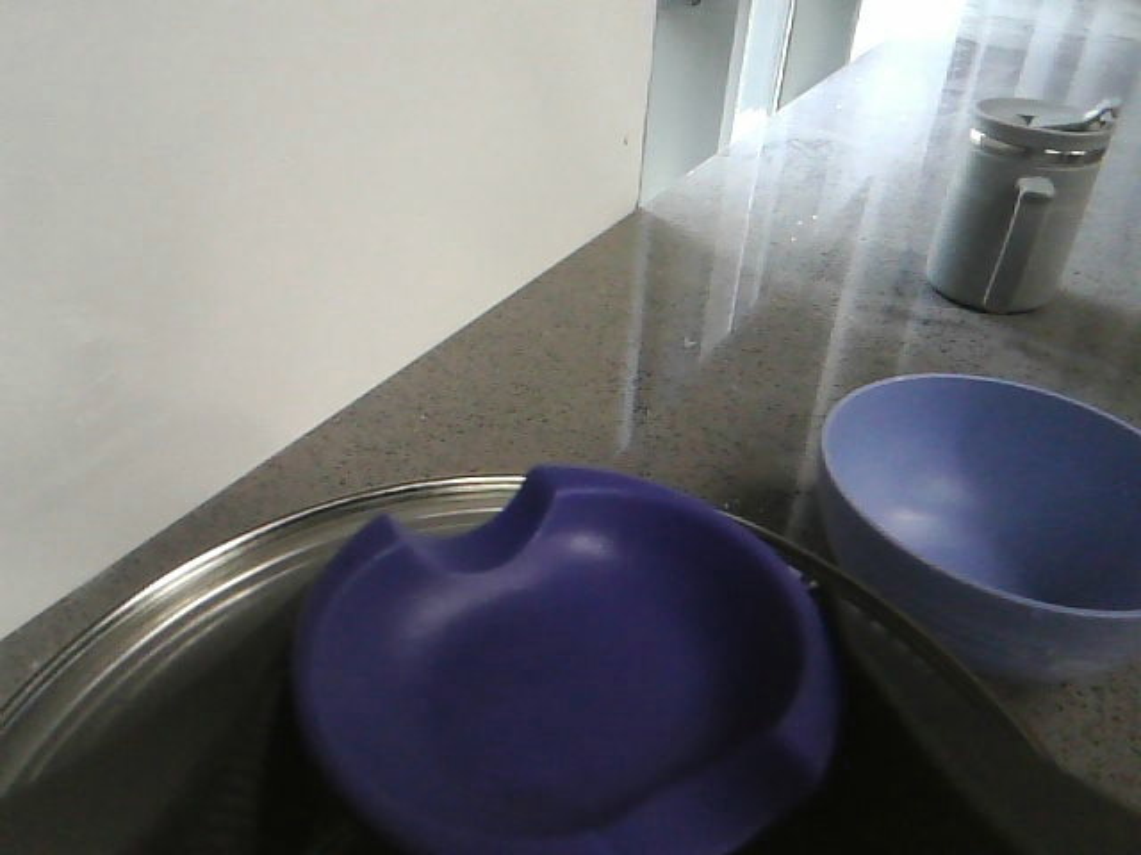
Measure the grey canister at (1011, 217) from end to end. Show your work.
Real size ~ 14.3 cm
Opposite edges: (983, 308), (1049, 101)
Size in the image = sqrt((1049 - 983)**2 + (308 - 101)**2) = 217 px
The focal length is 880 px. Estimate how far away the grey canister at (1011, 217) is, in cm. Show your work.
Distance from the camera = focal length * real size / size in the image = 880 * 14.3 / 217 = 58.0 cm
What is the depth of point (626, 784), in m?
0.10
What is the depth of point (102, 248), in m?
0.32
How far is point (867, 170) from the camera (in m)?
0.84
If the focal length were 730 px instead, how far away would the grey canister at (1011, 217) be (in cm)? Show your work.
Distance from the camera = focal length * real size / size in the image = 730 * 14.3 / 217 = 48.1 cm
